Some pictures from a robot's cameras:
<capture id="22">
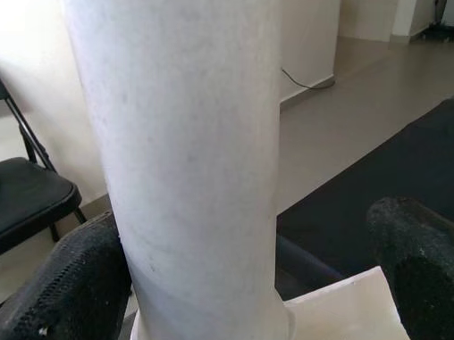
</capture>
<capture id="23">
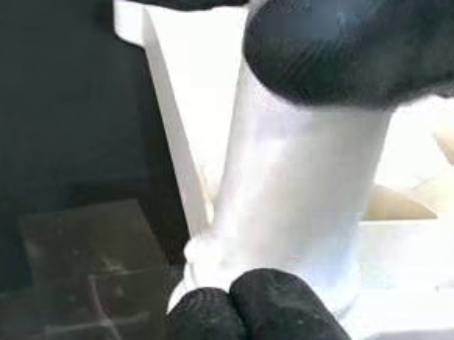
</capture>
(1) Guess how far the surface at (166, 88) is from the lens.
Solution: 13.5 in
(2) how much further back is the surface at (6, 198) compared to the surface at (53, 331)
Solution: 2.5 in
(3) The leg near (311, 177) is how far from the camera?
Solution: 6.3 in
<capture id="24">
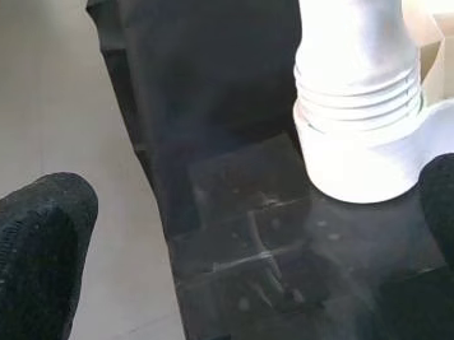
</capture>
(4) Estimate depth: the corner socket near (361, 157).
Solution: 8.1 in
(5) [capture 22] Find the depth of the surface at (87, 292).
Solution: 2.6 in
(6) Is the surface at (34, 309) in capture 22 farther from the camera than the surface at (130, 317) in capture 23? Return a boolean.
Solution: False
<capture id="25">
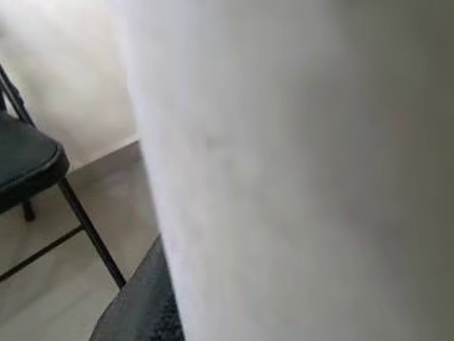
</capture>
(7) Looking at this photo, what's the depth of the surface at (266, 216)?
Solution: 2.2 in
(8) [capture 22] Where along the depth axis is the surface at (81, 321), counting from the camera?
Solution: 2.6 in
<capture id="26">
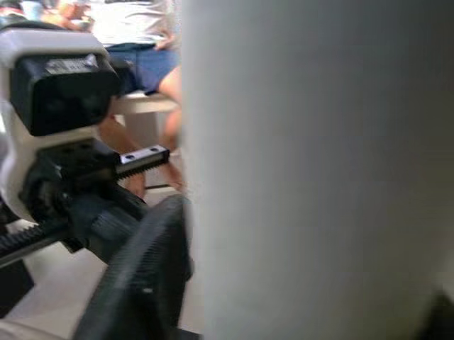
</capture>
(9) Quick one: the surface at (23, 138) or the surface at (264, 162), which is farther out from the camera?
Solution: The surface at (23, 138)
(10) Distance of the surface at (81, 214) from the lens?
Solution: 5.6 in
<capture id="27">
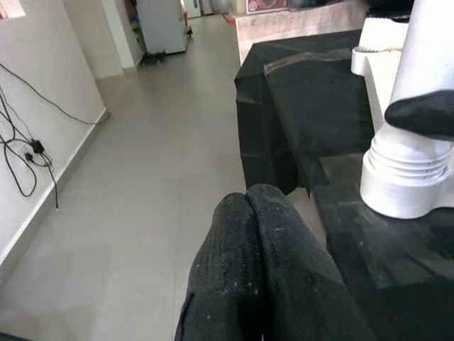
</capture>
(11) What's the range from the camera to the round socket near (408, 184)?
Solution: 8.2 in
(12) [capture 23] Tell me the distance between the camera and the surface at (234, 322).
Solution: 3.1 in
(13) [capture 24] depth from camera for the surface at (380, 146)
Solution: 7.9 in
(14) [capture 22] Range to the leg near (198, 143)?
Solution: 2.3 in
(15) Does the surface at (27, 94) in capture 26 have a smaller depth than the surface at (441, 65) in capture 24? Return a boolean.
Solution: True
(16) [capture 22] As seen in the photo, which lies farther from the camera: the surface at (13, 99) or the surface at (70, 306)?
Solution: The surface at (13, 99)
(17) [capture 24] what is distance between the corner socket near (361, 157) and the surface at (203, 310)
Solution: 3.4 in
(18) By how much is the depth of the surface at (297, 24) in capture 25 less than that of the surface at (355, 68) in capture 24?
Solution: 5.6 in
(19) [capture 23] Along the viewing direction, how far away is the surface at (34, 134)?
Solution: 13.0 in
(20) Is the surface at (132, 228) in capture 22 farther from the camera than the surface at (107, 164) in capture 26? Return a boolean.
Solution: False
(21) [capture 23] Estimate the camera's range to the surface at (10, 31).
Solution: 16.5 in
